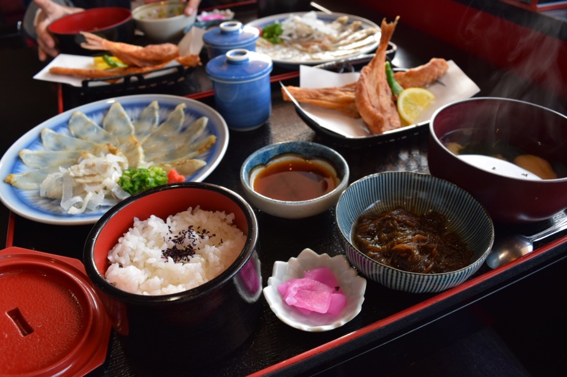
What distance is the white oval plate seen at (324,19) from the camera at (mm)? Depth: 777 millimeters.
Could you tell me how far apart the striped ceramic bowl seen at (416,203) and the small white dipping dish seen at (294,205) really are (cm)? I get 10.0 centimeters.
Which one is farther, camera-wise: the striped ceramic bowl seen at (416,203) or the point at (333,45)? That's the point at (333,45).
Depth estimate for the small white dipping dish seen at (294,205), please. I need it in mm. The depth is 372 millimeters.
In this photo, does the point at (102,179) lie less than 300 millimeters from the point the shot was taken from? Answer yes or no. No
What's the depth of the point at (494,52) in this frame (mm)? The depth is 624 millimeters.
